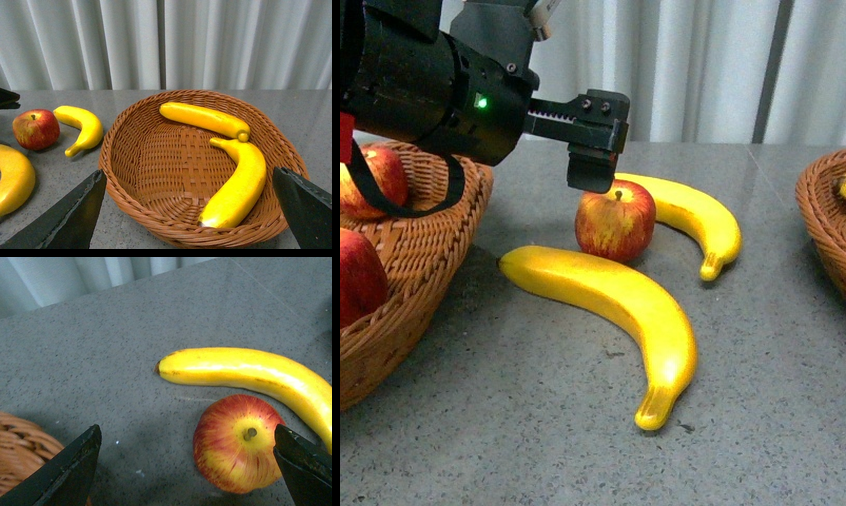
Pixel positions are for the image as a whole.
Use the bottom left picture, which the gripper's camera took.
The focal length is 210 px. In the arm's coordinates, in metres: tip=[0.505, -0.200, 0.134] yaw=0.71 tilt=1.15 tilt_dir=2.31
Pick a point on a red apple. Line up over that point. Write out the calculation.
Red apple: at (238, 445)
Going straight down, the gripper lands at: (179, 475)
Offset right in the image: about 0.037 m
Offset up in the image: about 0.004 m
Image right, in the arm's axes = (cos(yaw), sin(yaw)) = (cos(0.71), sin(0.71)) = (0.758, 0.652)
Image up, in the arm's axes = (-sin(yaw), cos(yaw)) = (-0.652, 0.758)
Move = offset right * image right + offset up * image up = 0.037 * (0.758, 0.652) + 0.004 * (-0.652, 0.758) = (0.025, 0.027) m
New position = tip + move = (0.505, -0.200) + (0.025, 0.027) = (0.530, -0.173) m
Length of the move = sqrt(0.025^2 + 0.027^2) = 0.037 m
Lined up to begin with (within 0.02 m)? 0.037 >= 0.02, so no
